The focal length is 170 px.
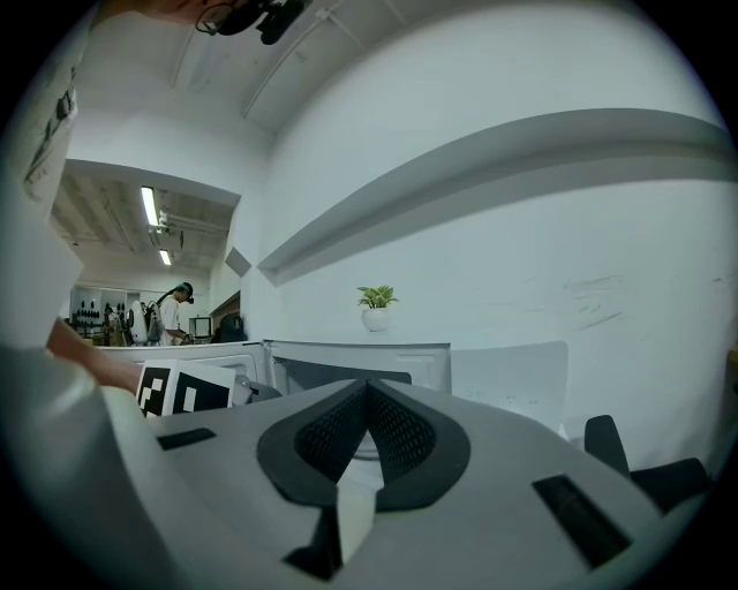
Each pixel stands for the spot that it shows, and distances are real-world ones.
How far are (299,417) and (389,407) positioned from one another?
0.150ft

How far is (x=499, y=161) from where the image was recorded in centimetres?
39.7

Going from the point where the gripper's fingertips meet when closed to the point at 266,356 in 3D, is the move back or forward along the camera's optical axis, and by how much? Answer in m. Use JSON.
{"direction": "forward", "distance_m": 0.206}

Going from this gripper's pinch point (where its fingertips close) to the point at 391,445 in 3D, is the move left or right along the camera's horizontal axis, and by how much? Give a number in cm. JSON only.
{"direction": "right", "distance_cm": 1.9}

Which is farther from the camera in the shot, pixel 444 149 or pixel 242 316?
pixel 242 316

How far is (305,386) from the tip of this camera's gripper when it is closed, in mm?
359

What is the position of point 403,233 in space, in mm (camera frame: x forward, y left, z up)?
(626, -133, 226)

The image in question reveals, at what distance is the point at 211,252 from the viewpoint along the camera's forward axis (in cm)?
349.1

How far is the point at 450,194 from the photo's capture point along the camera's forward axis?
51.4 cm

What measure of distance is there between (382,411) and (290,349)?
248 millimetres

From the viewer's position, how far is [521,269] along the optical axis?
38.5cm

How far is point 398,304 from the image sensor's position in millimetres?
625

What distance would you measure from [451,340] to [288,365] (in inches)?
13.11

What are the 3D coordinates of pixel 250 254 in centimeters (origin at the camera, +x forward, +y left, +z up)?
(116.6, 89.1, 30.1)

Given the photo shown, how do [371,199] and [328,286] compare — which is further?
[328,286]

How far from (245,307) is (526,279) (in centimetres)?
166.7

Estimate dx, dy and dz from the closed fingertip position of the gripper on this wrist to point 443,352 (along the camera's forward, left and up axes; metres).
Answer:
(0.055, -0.083, -0.006)

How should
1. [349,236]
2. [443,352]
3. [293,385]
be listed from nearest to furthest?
1. [443,352]
2. [293,385]
3. [349,236]

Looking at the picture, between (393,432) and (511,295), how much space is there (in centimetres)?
51.0

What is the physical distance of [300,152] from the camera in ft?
3.044

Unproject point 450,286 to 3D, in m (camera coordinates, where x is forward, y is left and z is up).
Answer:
(0.514, -0.259, 0.022)

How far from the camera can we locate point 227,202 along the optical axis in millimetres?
1266

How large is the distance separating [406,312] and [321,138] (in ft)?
3.460

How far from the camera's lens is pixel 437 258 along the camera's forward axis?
0.543 m

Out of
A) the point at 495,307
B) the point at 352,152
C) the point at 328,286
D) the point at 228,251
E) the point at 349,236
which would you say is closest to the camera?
the point at 495,307

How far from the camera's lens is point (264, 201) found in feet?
4.053

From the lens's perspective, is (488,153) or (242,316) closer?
(488,153)
